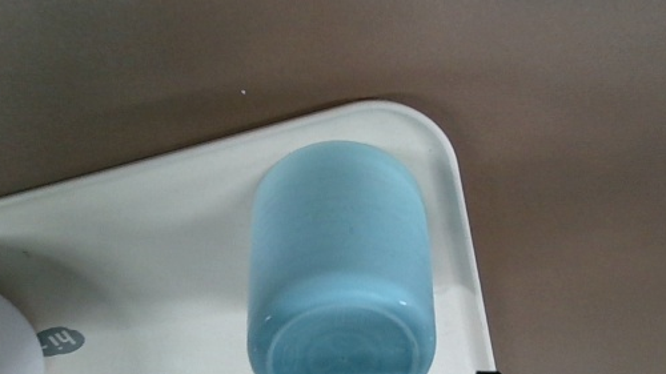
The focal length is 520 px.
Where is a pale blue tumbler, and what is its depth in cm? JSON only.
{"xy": [342, 324], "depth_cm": 14.1}
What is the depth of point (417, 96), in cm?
20.8
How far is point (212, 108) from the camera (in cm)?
20.6
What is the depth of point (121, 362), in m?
0.253
